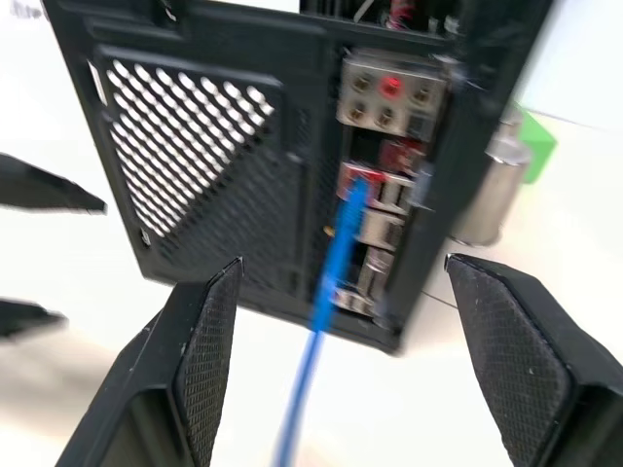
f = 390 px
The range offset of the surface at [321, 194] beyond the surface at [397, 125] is 3.2 centimeters.
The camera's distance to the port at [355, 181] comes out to 16.6 centimeters.
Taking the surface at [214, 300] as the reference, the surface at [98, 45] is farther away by 7.1 centimeters.
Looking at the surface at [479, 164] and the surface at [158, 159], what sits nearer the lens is the surface at [479, 164].
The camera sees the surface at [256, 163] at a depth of 17.2 centimeters.
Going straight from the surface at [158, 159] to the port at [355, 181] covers 9.5 centimeters.
